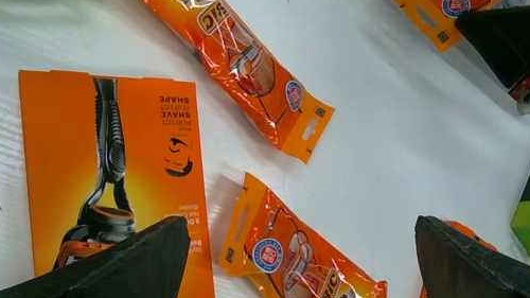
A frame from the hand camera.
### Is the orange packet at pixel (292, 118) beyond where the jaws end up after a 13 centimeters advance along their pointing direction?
Yes.

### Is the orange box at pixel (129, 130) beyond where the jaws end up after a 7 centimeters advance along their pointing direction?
Yes.

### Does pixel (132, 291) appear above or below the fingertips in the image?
Below.

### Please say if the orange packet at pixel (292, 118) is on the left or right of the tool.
Left.

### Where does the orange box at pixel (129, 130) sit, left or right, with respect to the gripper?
Left.

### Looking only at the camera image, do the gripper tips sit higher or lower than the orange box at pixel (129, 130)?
Lower.

